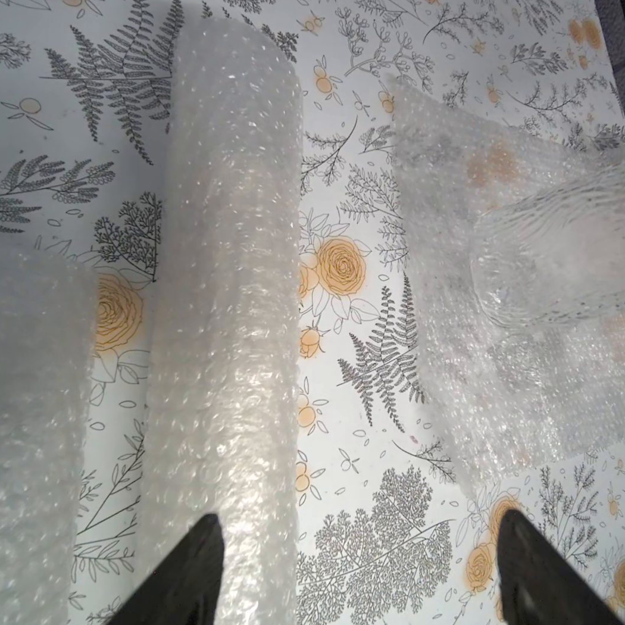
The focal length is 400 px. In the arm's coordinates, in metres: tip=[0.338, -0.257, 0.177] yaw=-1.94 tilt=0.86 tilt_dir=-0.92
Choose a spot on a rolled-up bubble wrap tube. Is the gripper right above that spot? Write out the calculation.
Rolled-up bubble wrap tube: at (225, 347)
Where the gripper would land: (246, 475)
Error right in the image ≈ -0.012 m
Error up in the image ≈ 0.051 m
Image right, in the arm's axes = (cos(yaw), sin(yaw)) = (cos(-1.94), sin(-1.94)) = (-0.361, -0.933)
Image up, in the arm's axes = (-sin(yaw), cos(yaw)) = (0.933, -0.361)
Move = error right * image right + error up * image up = -0.012 * (-0.361, -0.933) + 0.051 * (0.933, -0.361) = (0.052, -0.007) m
New position = tip + move = (0.338, -0.257) + (0.052, -0.007) = (0.390, -0.264) m
Length of the move = sqrt(0.052^2 + (-0.007)^2) = 0.052 m
Lined up (within 0.02 m)? 0.052 >= 0.02, so no
